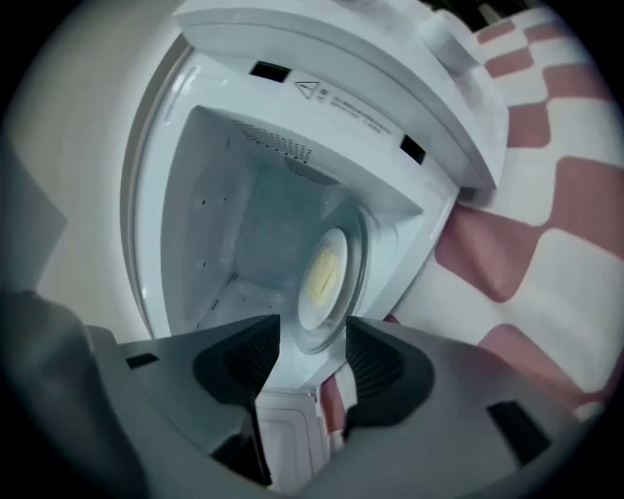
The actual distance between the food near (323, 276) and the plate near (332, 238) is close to 0.057 meters.
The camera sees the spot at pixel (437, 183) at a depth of 0.089 meters.
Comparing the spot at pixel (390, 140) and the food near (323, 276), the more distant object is the food near (323, 276).
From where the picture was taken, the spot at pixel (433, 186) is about 0.089 meters away.
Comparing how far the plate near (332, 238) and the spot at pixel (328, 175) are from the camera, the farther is the plate near (332, 238).
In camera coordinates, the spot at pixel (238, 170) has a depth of 0.204 meters.
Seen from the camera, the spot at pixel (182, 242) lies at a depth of 0.140 meters.
